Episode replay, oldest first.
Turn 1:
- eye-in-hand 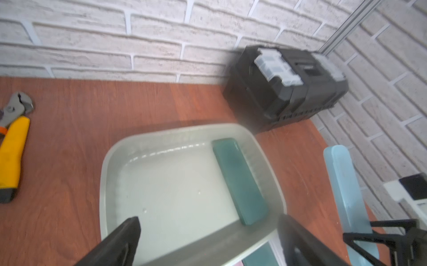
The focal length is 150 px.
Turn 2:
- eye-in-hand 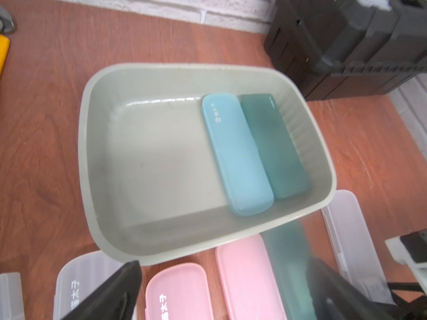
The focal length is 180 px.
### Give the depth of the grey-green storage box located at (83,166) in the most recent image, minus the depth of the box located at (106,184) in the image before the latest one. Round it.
-0.05 meters

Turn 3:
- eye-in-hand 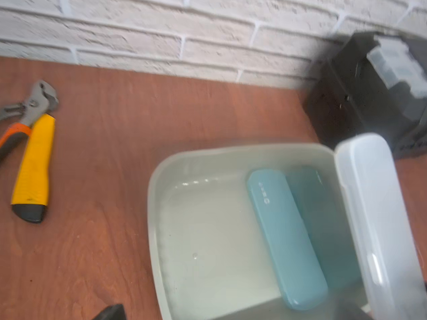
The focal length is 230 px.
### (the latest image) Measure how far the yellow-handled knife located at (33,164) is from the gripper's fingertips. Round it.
0.34 meters

